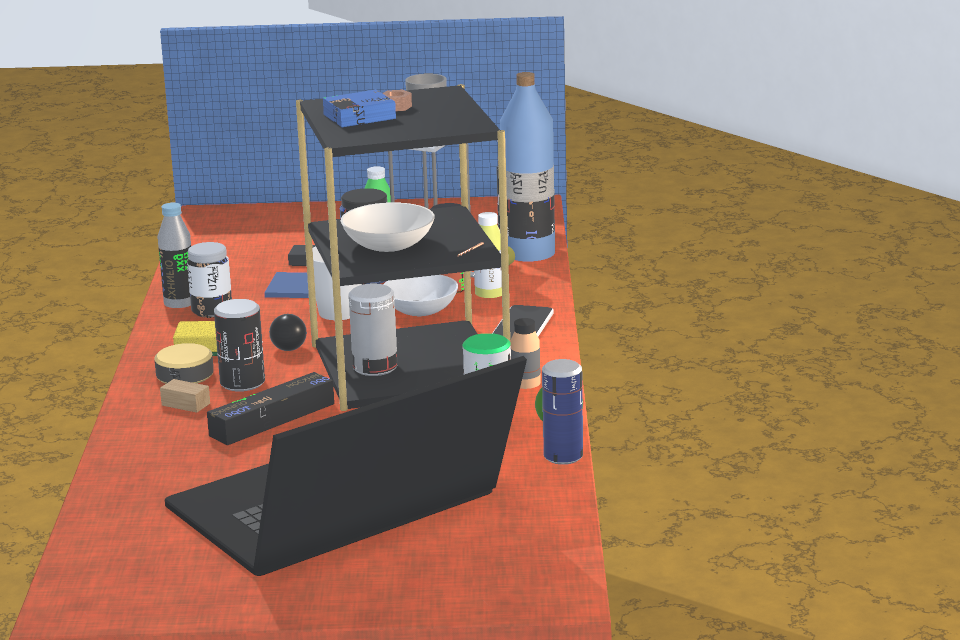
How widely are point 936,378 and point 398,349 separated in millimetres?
2116

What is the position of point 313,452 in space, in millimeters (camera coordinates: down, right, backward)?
(155, -194, -2410)

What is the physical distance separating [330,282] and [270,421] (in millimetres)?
393

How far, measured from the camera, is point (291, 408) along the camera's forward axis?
2.899m

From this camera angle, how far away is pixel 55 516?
4.330 metres

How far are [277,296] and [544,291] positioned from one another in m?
0.432

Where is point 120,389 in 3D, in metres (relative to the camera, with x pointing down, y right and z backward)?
(0.102, -0.526, -3.023)

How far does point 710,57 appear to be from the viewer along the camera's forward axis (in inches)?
261.11

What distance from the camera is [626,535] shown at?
4.180 metres

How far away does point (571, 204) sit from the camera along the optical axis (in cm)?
606.0

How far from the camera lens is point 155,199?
621.3 centimetres

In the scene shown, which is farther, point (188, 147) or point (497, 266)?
point (188, 147)

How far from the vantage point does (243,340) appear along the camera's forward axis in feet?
9.747

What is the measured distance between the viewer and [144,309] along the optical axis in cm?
331.2

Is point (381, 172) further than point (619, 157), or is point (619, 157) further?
point (619, 157)

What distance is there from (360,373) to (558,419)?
40.6cm

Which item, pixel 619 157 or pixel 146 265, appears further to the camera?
pixel 619 157
